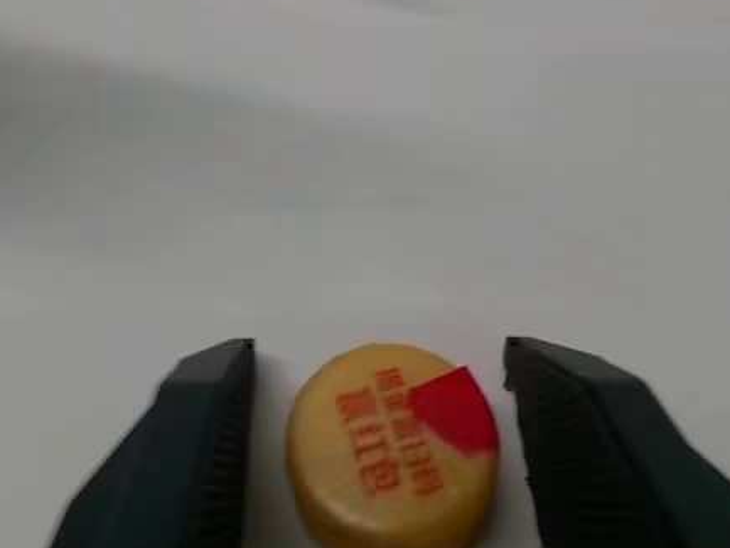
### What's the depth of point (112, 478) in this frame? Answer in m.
0.065 m

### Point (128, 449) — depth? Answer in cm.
6.8 cm

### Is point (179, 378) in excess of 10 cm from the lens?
no

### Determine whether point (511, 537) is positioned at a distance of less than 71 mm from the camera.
no

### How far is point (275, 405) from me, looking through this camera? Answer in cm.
10.5 cm

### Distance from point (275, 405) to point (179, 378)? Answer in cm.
2.7 cm

